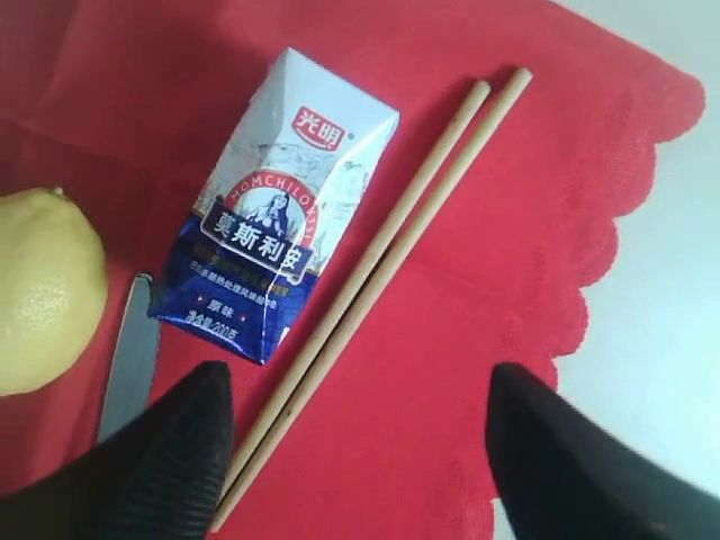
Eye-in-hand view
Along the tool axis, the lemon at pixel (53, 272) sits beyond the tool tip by 7 cm.
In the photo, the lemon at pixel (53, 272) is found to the left of the gripper.
